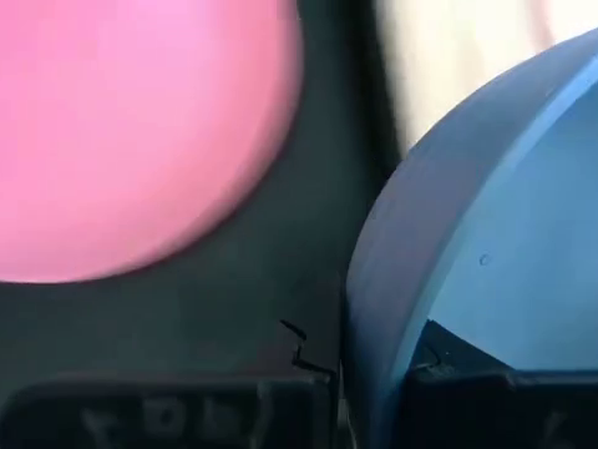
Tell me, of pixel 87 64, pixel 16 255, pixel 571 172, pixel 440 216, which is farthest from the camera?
pixel 87 64

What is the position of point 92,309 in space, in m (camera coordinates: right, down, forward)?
(-0.110, 0.045, 0.220)

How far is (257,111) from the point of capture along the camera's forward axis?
0.222 m

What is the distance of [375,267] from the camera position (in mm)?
77

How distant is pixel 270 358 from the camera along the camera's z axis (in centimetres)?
6.3

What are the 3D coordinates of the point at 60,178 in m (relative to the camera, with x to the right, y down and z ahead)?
(-0.129, -0.025, 0.224)

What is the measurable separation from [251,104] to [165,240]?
8.6 centimetres

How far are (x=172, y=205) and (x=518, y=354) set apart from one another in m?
0.171

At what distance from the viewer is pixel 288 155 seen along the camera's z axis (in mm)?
235

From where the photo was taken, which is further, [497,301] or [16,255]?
[16,255]

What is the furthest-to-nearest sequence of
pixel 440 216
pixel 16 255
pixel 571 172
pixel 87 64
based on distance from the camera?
pixel 87 64
pixel 16 255
pixel 571 172
pixel 440 216

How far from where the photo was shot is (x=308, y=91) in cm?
23.9

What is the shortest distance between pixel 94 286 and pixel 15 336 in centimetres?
4.6

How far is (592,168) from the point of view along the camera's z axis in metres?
0.113

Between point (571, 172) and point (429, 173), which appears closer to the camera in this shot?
point (429, 173)

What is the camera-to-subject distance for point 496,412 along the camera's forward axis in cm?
3.9

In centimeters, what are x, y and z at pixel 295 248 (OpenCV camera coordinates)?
(-0.1, 1.4, 23.0)

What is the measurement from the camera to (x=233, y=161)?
217 mm

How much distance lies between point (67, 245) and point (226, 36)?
142 millimetres

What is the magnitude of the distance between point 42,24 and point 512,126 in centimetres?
26.7

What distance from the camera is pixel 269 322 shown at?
0.738 ft

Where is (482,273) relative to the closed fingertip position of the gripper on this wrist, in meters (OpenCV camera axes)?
(0.039, -0.004, 0.008)

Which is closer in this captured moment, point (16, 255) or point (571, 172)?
point (571, 172)

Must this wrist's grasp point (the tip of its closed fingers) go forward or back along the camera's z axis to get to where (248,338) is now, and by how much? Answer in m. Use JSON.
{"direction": "forward", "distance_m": 0.115}

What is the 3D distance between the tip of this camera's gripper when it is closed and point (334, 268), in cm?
12.1

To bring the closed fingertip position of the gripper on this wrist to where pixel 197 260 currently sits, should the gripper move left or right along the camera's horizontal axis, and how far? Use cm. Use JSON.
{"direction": "left", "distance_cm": 7.0}

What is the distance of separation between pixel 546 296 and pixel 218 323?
0.523 ft
